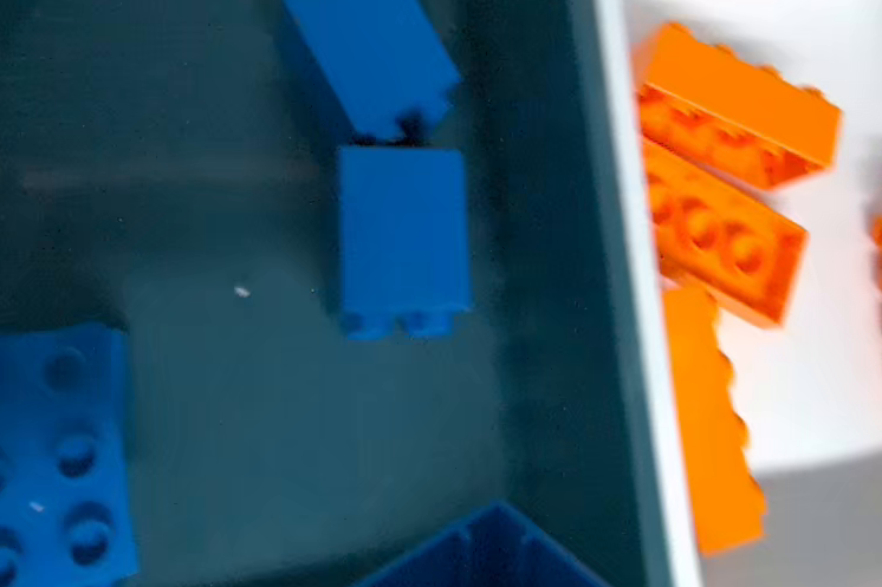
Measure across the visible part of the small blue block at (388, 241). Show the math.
True size ≈ 3.2 cm
Opposite edges: (340, 243), (468, 239)
Apparent size = √((468 - 340)² + (243 - 239)²) = 128 px
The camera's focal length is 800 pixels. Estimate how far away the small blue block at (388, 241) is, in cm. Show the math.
Depth = focal length · true size / apparent size = 800 · 3.2 / 128 = 20.0 cm
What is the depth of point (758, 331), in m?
0.255
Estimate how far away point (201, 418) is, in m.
0.205
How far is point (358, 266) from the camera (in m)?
0.194
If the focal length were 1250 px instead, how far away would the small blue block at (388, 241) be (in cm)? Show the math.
Depth = focal length · true size / apparent size = 1250 · 3.2 / 128 = 31.2 cm
